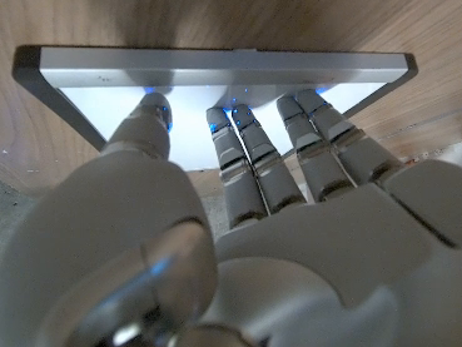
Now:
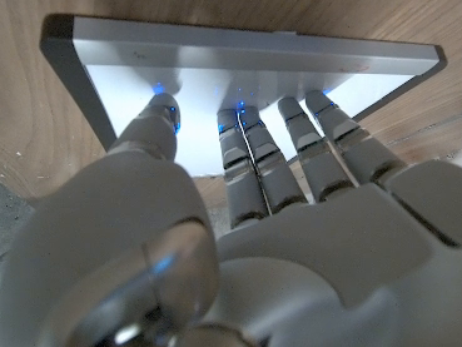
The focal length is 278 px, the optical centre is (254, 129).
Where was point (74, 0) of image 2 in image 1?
[35, 30]
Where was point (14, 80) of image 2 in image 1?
out of view
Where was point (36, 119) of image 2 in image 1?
[16, 124]
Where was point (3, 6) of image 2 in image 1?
out of view
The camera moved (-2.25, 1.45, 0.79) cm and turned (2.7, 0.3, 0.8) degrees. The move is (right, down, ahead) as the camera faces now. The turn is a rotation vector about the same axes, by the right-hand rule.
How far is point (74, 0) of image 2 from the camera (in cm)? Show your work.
Same point in image 1: (35, 30)
Lens distortion: small, but non-square pixels can throw off triangulation
Estimated depth ≈ 11.0 cm
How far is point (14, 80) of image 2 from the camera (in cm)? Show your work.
Same point in image 1: out of view, so can't triangulate
Estimated depth ≈ 14.9 cm
